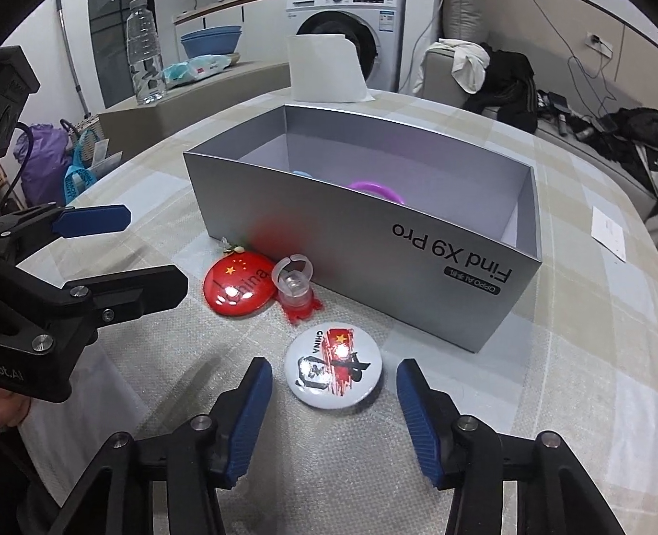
- measured depth of the spot at pixel (185, 165) (meters): 0.275
- the spot at pixel (546, 412) camera distance (meters): 0.102
- depth of the spot at pixel (369, 77) (meters): 1.187
- camera depth of the spot at pixel (445, 225) (meters): 0.096
- lens-to-spot at pixel (204, 406) distance (meters): 0.111
- spatial distance the spot at pixel (546, 412) to the spot at pixel (185, 165) (meters): 0.360
- the spot at pixel (176, 107) camera distance (meters): 0.393
